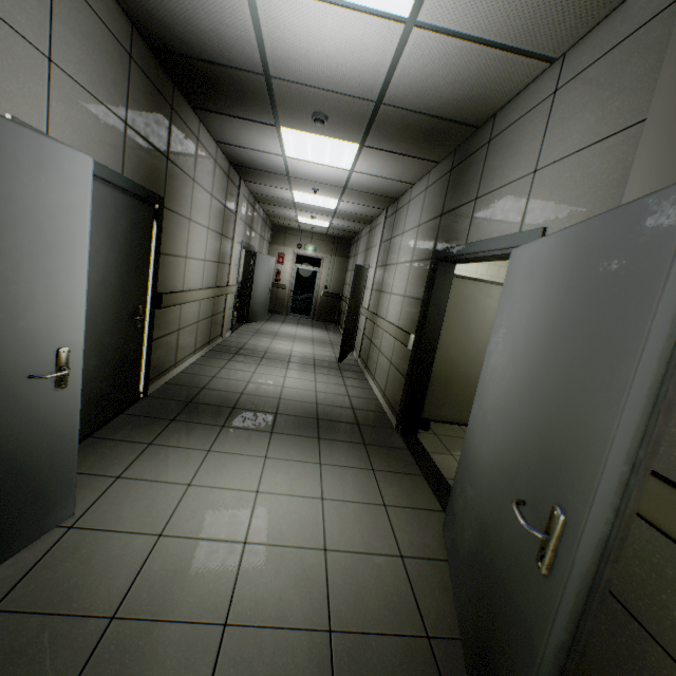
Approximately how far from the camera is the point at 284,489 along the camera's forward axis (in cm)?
265

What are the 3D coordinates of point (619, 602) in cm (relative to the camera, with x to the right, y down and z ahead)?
(108, 102, 130)

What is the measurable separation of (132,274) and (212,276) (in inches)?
107

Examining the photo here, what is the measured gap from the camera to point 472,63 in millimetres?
2352

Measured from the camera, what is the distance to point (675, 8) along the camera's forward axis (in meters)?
1.46

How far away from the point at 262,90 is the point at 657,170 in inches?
125

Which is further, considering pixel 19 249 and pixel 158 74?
pixel 158 74

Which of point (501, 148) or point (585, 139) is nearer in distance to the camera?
point (585, 139)

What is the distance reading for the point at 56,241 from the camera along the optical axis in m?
1.60

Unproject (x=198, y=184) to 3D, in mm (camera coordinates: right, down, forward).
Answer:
(-1852, -2034, 4473)

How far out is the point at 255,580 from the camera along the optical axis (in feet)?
6.04

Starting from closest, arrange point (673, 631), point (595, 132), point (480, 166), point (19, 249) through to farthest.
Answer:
1. point (673, 631)
2. point (19, 249)
3. point (595, 132)
4. point (480, 166)

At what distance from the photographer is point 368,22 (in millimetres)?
2150

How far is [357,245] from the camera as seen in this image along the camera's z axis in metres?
10.9

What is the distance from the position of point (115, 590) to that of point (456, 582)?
179 centimetres

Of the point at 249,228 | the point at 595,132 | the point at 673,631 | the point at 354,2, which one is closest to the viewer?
the point at 673,631

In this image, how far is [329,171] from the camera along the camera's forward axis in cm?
525

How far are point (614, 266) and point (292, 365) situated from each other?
18.0 feet

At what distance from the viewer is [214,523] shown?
2188 mm

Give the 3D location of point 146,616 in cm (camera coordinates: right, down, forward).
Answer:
(-89, 129, 156)

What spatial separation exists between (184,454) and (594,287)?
3.01m

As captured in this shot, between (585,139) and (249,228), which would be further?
(249,228)

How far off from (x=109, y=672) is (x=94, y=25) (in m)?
3.55
